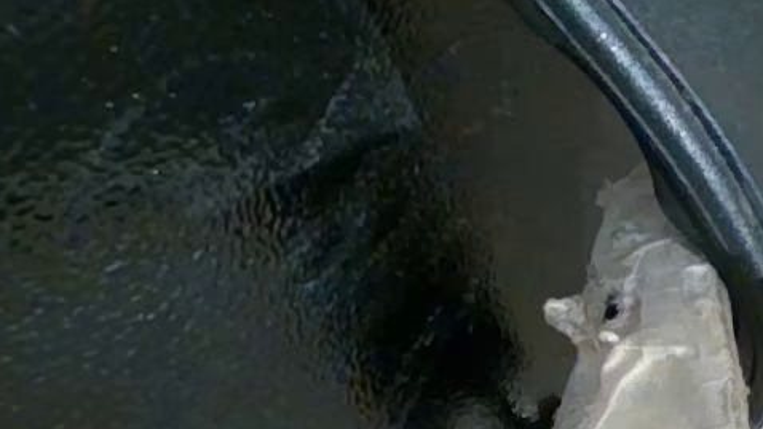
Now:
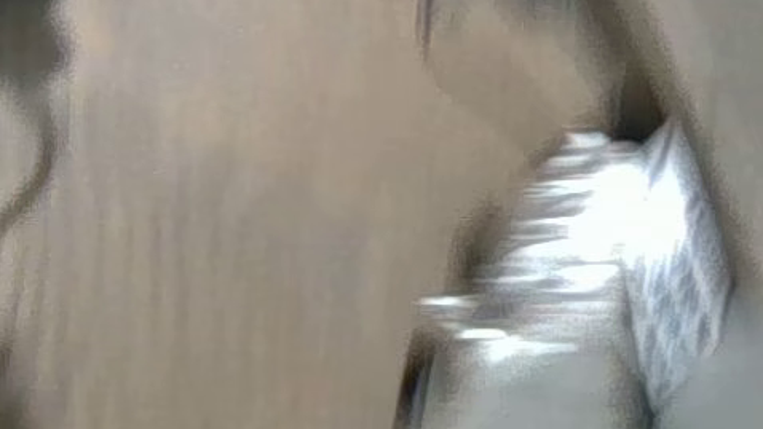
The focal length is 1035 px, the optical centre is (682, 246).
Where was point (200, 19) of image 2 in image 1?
out of view
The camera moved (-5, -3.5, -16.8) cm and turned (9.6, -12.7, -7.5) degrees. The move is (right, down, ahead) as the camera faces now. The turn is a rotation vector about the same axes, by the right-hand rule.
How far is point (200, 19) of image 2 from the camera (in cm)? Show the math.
Same point in image 1: out of view, so can't triangulate
Depth ~ 49.0 cm
